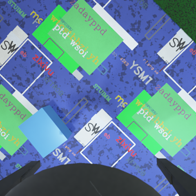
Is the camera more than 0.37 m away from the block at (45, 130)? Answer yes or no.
No
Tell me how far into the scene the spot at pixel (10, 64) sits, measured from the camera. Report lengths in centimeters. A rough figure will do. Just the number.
23
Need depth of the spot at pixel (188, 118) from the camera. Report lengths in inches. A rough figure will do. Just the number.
9
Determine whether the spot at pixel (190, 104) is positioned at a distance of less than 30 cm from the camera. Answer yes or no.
Yes
